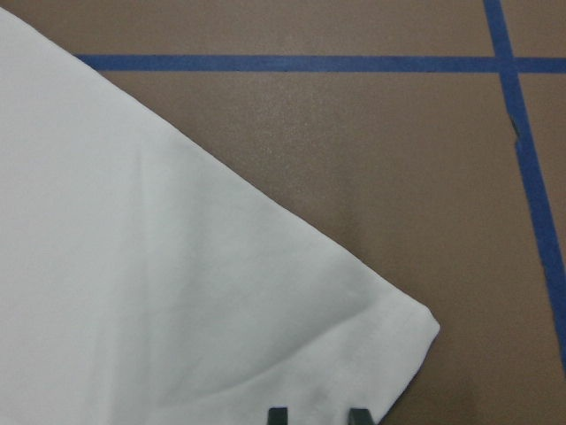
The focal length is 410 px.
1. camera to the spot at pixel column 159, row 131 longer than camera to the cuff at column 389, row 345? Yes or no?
Yes.
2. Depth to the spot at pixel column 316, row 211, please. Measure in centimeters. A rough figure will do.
Approximately 18 centimeters.
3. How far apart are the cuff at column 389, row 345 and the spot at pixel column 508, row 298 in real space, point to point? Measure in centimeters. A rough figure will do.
Straight line: 6 centimeters.
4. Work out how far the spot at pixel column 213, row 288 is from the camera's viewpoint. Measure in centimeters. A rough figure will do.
The spot at pixel column 213, row 288 sits about 17 centimeters away.
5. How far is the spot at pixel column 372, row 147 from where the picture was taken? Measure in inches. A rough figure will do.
Maybe 8 inches.
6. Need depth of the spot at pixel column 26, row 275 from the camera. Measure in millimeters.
171 millimeters or so.
